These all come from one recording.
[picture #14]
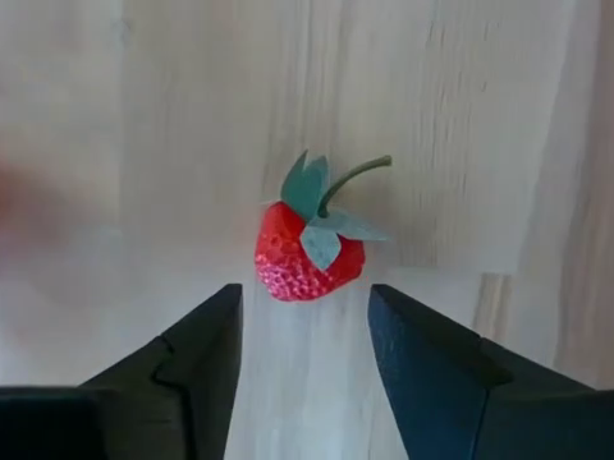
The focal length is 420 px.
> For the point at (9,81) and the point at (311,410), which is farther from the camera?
the point at (311,410)
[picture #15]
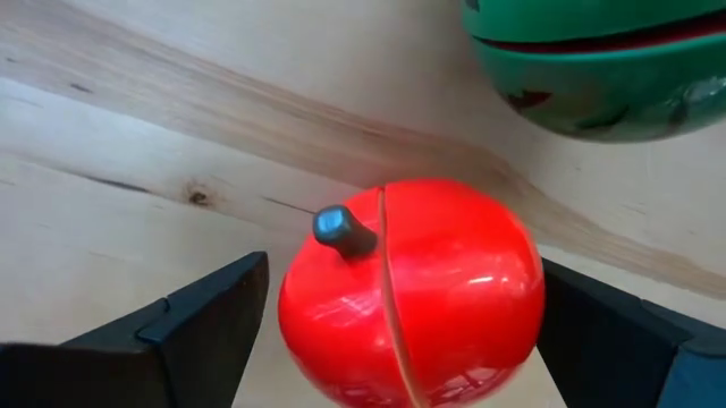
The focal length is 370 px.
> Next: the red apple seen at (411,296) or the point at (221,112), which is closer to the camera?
the red apple seen at (411,296)
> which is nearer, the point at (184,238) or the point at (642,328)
the point at (642,328)
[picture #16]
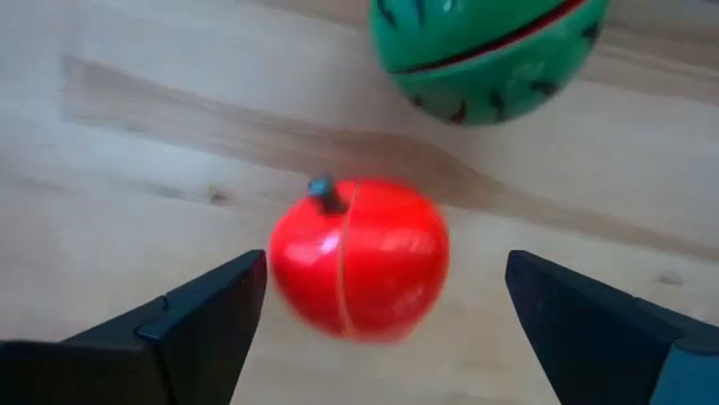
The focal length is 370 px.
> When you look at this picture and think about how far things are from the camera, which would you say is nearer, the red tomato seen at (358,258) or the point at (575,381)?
the point at (575,381)
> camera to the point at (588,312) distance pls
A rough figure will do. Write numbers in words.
three inches
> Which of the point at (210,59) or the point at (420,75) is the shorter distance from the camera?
the point at (420,75)
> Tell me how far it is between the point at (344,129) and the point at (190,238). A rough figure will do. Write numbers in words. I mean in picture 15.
two inches
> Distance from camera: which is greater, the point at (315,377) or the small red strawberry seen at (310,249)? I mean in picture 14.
the point at (315,377)
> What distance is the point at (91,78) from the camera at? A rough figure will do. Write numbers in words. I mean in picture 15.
four inches
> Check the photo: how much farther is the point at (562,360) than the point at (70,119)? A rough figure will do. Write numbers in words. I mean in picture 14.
one inch
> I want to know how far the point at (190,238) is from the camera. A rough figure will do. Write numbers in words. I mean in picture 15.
four inches
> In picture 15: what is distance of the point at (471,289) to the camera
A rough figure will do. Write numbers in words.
three inches
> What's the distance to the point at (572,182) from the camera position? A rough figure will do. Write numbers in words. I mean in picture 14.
six inches
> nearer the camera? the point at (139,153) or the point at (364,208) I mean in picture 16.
the point at (364,208)
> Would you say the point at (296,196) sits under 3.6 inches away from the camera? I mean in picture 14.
nope
